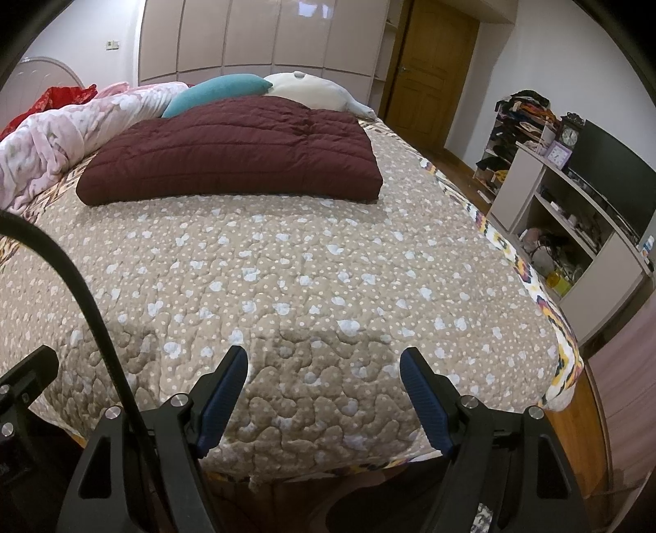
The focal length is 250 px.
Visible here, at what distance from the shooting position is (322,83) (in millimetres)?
745

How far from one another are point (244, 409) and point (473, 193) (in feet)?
7.982

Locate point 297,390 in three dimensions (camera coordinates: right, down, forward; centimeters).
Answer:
(-1.9, 7.5, 16.4)

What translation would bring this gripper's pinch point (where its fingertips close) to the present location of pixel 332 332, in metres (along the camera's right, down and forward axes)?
(0.005, 0.003, 0.069)

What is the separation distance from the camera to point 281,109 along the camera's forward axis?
0.381m

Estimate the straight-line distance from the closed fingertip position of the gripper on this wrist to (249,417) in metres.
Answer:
0.079

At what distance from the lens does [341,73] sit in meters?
1.535

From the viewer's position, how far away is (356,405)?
0.546 feet

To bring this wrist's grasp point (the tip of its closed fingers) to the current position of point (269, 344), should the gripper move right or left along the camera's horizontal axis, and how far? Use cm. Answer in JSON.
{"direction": "left", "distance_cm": 4.2}

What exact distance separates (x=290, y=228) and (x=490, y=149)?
228.3cm

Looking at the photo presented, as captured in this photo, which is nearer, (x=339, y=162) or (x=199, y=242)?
(x=199, y=242)

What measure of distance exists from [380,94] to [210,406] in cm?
295.9

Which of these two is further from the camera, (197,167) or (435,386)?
(197,167)

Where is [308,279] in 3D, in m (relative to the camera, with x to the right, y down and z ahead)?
(-0.015, -0.003, 0.231)

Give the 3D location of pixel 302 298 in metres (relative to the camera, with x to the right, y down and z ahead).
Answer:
(-0.018, 0.013, 0.216)

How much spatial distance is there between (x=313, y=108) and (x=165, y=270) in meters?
0.869

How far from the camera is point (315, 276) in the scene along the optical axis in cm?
23.6

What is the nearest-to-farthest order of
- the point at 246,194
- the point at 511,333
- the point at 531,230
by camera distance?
the point at 511,333 < the point at 246,194 < the point at 531,230

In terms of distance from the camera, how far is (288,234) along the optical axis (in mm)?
271

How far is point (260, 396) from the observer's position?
0.518 feet

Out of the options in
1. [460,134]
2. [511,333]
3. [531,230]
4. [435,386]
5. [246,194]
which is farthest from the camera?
[460,134]

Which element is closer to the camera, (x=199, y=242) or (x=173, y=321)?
(x=173, y=321)

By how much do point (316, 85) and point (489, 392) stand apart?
1030 mm

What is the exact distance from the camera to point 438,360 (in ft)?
0.628

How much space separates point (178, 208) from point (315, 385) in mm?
279

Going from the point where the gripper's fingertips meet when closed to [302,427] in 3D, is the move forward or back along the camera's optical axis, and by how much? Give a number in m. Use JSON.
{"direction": "forward", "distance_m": 0.026}

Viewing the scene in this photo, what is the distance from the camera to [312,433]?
0.507ft
